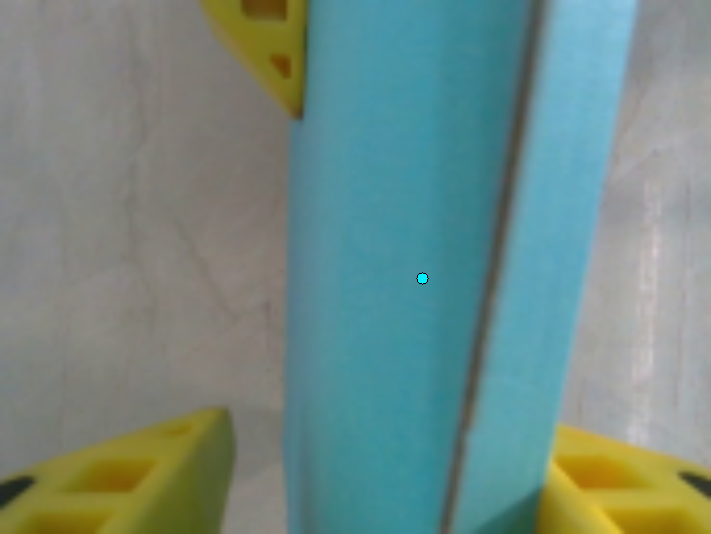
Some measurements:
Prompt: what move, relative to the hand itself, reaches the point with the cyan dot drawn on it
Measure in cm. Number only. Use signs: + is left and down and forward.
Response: [-0.9, -4.6, -1.8]

